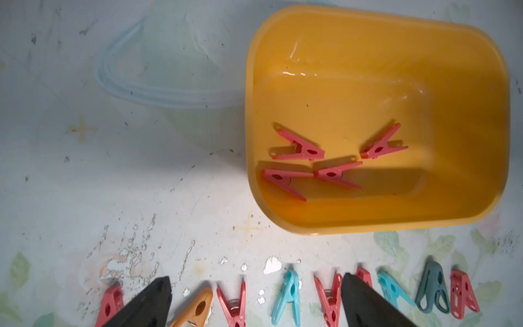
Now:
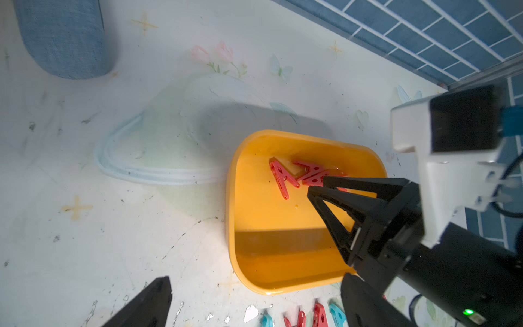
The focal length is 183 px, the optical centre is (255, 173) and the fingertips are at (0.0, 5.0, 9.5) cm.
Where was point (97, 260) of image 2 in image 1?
[105, 184]
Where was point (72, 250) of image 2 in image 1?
[81, 172]
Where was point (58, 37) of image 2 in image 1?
out of view
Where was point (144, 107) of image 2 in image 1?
[145, 13]
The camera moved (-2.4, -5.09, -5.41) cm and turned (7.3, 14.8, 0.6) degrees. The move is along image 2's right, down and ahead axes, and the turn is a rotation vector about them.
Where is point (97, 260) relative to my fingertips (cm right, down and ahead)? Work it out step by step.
In image 1: (105, 184)
Lens distortion: small
Corrected for the turn = (105, 184) rotated by (-7.3, -14.8, -0.6) degrees = (-3, 218)
Parallax in x = -3 - 97 = -100 px
Pixels from centre = -3 - 255 = -258 px
Depth = (focal length * move right - pixels from centre * move ahead) / parallax = (183 * (-2.4) - (-258) * (-5.41)) / (-100) = (-439.2 - 1395.78) / (-100) = -1834.98 / (-100) = 18.3 cm
Right of the camera: about -15.8 cm
Down from the camera: about 8.1 cm
Offset = (right, down, depth) - fingertips = (-15.8, 8.1, 18.3) - (0.0, 5.0, 9.5) = (-15.8, 3.1, 8.8) cm
If I closed now, would that point be between the fingertips? no
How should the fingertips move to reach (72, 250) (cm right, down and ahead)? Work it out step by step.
In image 1: (81, 172)
Lens distortion: small
Corrected for the turn = (81, 172) rotated by (-7.3, -14.8, -0.6) degrees = (-45, 203)
Parallax in x = -45 - 72 = -117 px
Pixels from centre = -45 - 255 = -300 px
Depth = (focal length * move right - pixels from centre * move ahead) / parallax = (183 * (-2.4) - (-300) * (-5.41)) / (-117) = (-439.2 - 1623) / (-117) = -2062.2 / (-117) = 17.6 cm
Right of the camera: about -17.7 cm
Down from the camera: about 6.8 cm
Offset = (right, down, depth) - fingertips = (-17.7, 6.8, 17.6) - (0.0, 5.0, 9.5) = (-17.7, 1.8, 8.1) cm
If I closed now, would that point be between the fingertips? no
